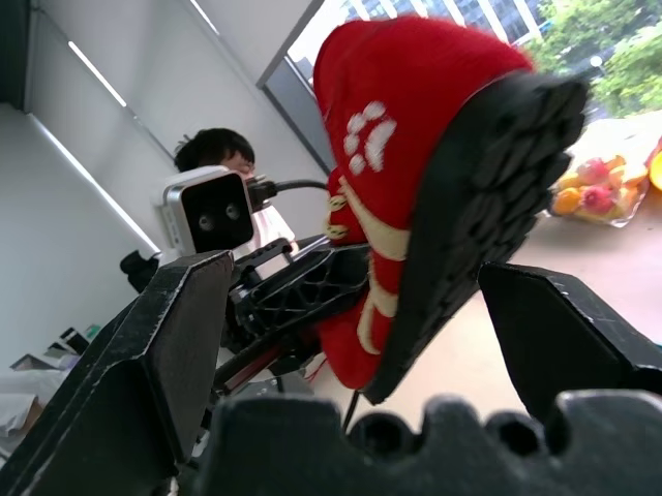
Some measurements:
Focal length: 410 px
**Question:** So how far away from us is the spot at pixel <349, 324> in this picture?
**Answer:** 14.7 centimeters

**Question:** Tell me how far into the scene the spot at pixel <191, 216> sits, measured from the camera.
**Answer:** 19.1 centimeters

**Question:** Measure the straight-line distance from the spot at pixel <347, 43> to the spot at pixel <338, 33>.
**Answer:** 1.0 centimeters

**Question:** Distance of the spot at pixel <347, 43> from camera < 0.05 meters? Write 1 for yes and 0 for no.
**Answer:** 0

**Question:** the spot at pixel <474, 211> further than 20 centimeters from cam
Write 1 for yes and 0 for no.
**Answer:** 0

